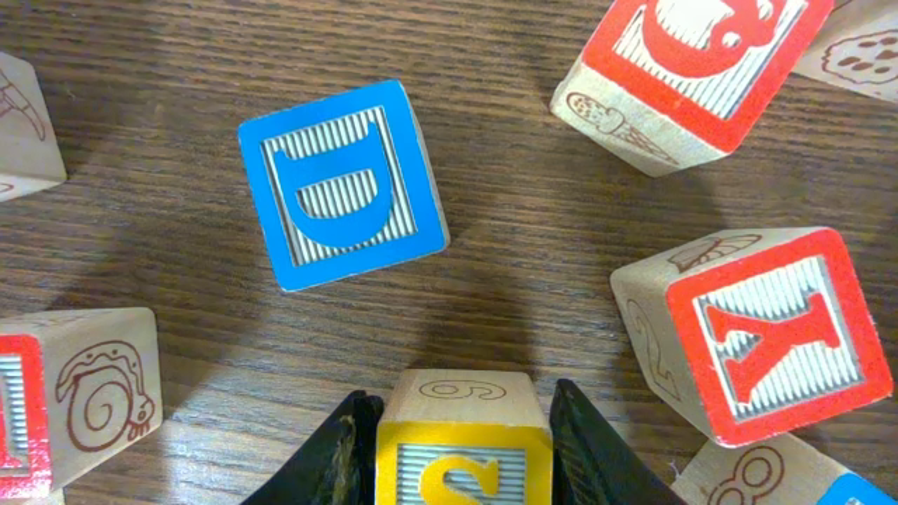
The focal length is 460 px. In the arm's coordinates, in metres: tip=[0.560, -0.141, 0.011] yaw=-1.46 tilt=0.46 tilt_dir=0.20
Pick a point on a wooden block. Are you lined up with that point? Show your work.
Wooden block: pixel (463, 428)
Going straight down, the gripper lands at: (445, 414)
Offset right in the image ≈ 0.005 m
Offset up in the image ≈ 0.006 m (measured in the arm's xy plane; from this camera angle, the point appears below the landing spot)
Image right, in the arm's axes = (cos(yaw), sin(yaw)) = (cos(-1.46), sin(-1.46)) = (0.111, -0.994)
Image up, in the arm's axes = (-sin(yaw), cos(yaw)) = (0.994, 0.111)
Move = offset right · image right + offset up · image up = 0.005 · (0.111, -0.994) + 0.006 · (0.994, 0.111) = (0.007, -0.004) m
Target = tip + move = (0.560, -0.141) + (0.007, -0.004) = (0.567, -0.145) m
Distance to move = √(0.007² + (-0.004)²) = 0.008 m
Lined up (within 0.02 m)? 0.008 < 0.02, so yes
